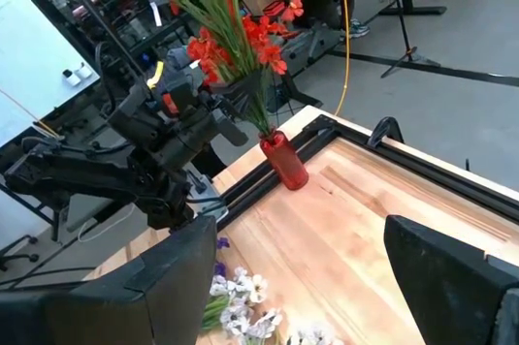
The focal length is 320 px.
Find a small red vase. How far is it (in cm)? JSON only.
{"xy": [286, 162], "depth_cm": 55.1}
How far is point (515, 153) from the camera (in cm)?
143.2
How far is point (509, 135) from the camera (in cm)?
151.5
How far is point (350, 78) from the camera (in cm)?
261.4
